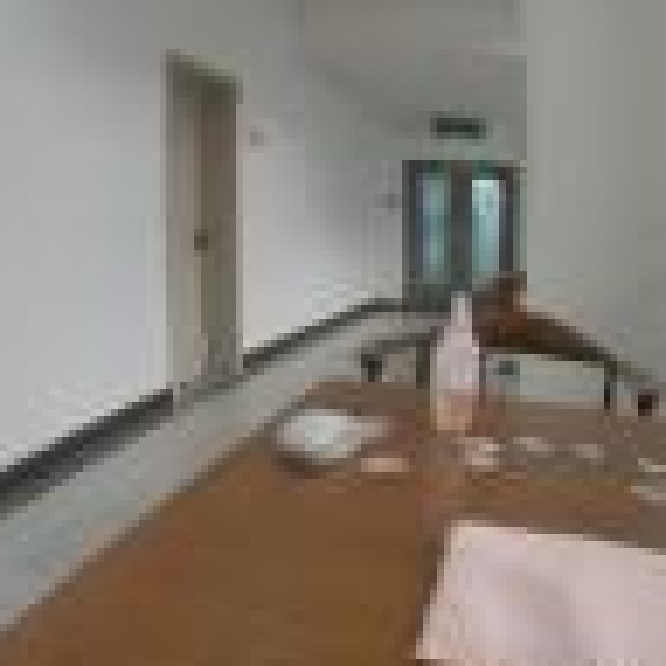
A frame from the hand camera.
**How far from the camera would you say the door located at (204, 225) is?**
420 centimetres

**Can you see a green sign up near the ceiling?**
Yes, at the end of the hallway.

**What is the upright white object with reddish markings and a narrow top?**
A bottle

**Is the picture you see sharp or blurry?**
The picture is blurry, with soft edges throughout.

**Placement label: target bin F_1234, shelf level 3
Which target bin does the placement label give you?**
The label gives target bin F_1234.

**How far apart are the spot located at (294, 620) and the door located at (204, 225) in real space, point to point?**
408 centimetres

